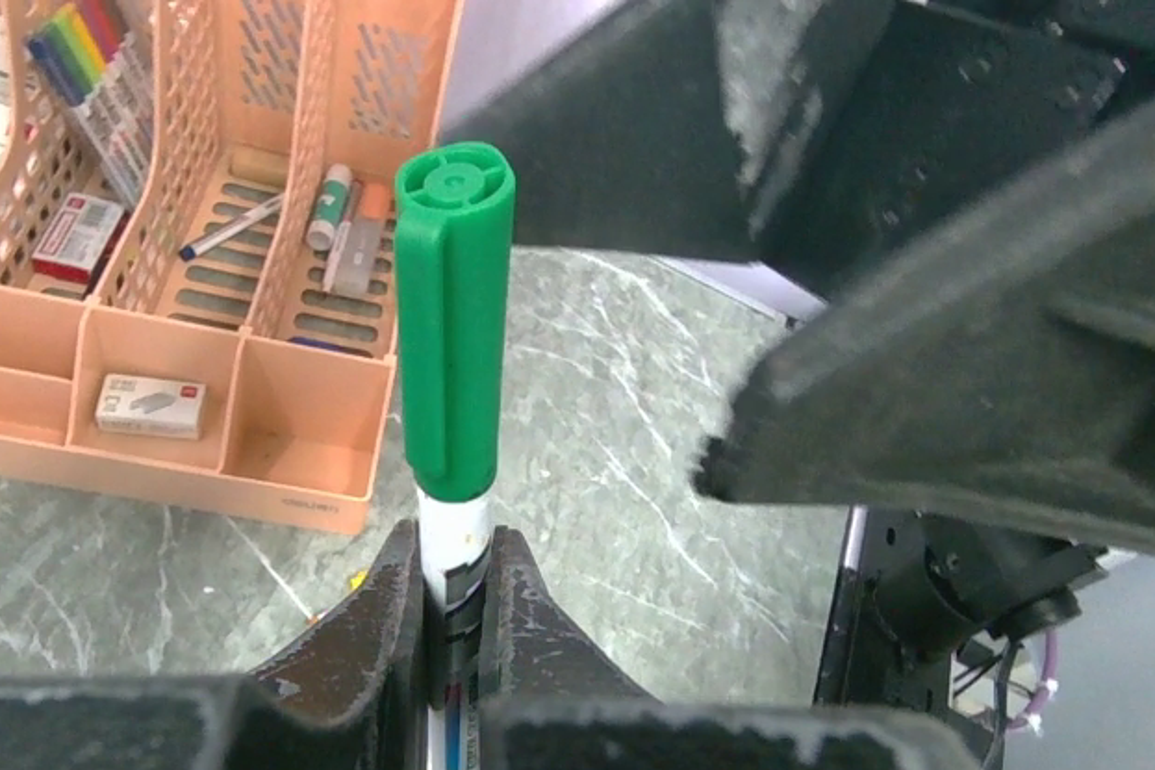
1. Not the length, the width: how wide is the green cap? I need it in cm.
1.1 cm
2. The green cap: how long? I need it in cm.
4.2 cm
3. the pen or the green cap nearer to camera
the green cap
